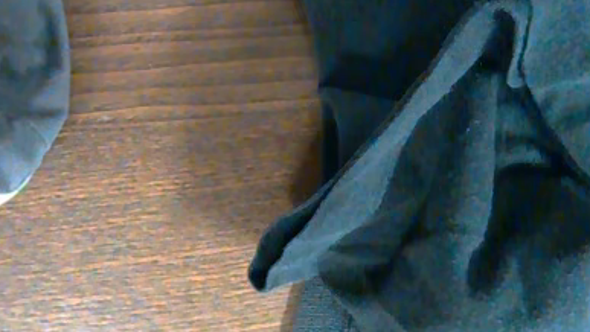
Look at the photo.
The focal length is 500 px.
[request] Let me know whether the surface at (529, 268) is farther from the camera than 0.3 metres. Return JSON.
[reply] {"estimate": false}
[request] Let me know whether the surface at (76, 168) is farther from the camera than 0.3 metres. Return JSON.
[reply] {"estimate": false}
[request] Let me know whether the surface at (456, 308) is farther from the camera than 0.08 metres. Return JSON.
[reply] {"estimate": true}
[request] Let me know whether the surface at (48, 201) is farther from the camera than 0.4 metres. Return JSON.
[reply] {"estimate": false}
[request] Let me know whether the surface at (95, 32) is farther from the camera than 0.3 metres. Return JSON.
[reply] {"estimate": false}
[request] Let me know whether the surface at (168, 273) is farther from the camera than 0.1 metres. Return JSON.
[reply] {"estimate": true}
